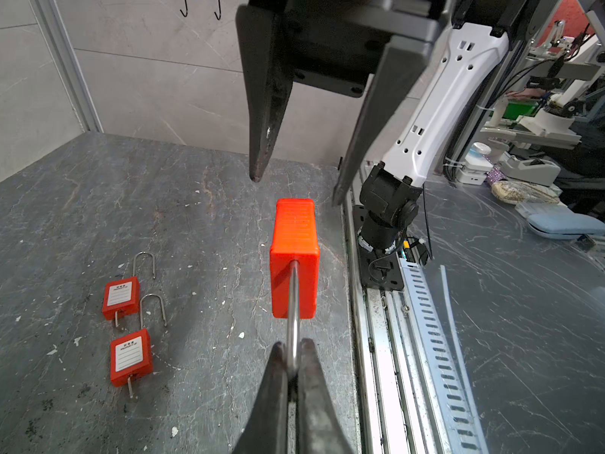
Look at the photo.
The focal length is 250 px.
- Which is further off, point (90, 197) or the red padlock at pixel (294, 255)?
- Point (90, 197).
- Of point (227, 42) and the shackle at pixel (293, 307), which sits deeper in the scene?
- Point (227, 42).
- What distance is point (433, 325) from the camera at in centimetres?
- 39.6cm.
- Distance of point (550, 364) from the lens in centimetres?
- 37.7cm.
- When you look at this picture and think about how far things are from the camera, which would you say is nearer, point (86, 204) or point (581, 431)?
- Point (581, 431).
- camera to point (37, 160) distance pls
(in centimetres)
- 55.5cm.
